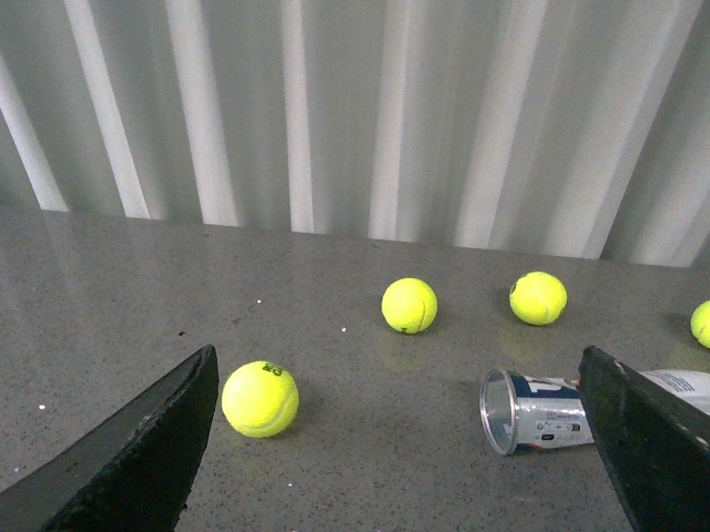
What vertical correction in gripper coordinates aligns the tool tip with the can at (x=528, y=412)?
21.4 cm down.

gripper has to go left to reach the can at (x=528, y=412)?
No.

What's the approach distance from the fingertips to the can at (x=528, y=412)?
18.0 cm.

